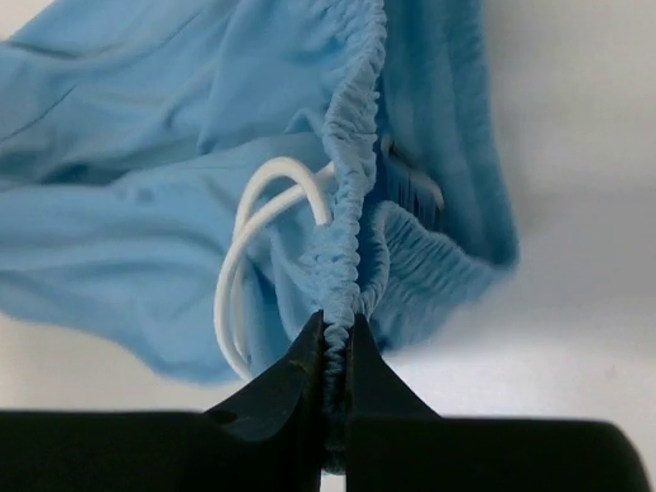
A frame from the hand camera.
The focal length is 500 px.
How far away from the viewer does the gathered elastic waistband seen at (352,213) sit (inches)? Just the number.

6.1

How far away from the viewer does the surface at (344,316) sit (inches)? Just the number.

5.2

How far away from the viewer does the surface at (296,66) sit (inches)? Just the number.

9.8

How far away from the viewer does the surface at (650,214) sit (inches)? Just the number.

8.1

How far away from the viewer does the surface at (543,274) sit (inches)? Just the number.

9.1

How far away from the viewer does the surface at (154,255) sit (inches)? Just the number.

12.4

